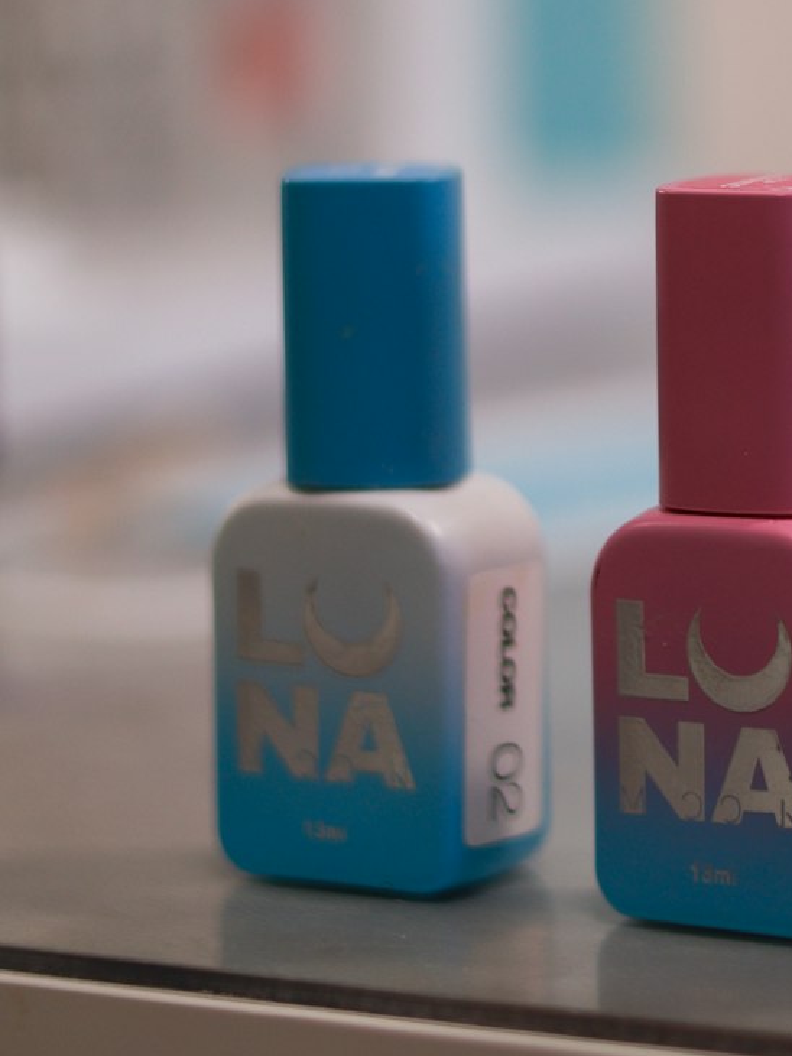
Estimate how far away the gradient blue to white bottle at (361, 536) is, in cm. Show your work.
Edge pixels: (379, 168), (379, 894)
Physical size ≈ 7.2 cm
Size in pixels = 894 − 168 = 726 px
Focal length ≈ 6470 px
Distance = focal length × physical size / size in pixels = 6470 × 7.2 / 726 = 64.2 cm
